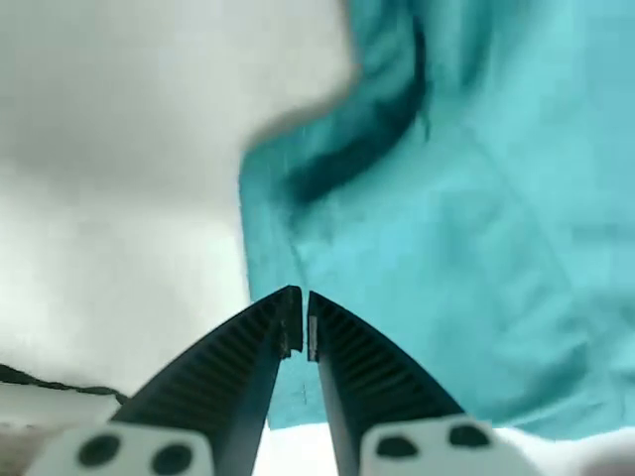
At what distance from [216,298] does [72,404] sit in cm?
7.4

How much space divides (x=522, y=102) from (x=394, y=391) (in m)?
0.087

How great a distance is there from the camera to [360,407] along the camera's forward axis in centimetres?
8.6

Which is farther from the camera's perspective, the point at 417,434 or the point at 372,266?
the point at 372,266

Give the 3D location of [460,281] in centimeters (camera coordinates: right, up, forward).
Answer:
(5.1, -1.7, 15.5)

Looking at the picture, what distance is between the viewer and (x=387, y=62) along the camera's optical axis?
0.414 ft

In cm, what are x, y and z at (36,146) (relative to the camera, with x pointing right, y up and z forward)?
(-8.6, 2.7, 14.1)

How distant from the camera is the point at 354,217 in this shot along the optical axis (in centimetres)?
14.0

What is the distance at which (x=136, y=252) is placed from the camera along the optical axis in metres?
0.157

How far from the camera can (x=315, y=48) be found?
128 mm

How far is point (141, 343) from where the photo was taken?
0.572 feet

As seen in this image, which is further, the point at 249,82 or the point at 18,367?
the point at 18,367

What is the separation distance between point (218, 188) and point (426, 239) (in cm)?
7.0

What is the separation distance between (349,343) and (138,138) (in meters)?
0.090

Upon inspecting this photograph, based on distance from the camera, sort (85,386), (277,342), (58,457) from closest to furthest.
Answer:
1. (58,457)
2. (277,342)
3. (85,386)

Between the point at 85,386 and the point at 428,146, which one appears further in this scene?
the point at 85,386

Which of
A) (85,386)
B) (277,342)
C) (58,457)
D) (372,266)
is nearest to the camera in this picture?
(58,457)

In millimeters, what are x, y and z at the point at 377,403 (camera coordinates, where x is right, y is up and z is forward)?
(13, -33, 87)

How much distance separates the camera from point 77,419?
172mm

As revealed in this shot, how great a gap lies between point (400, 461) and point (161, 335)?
125 mm

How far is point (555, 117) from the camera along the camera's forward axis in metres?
0.130

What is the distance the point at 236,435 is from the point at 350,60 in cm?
10.1

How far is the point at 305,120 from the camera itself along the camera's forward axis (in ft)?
0.449
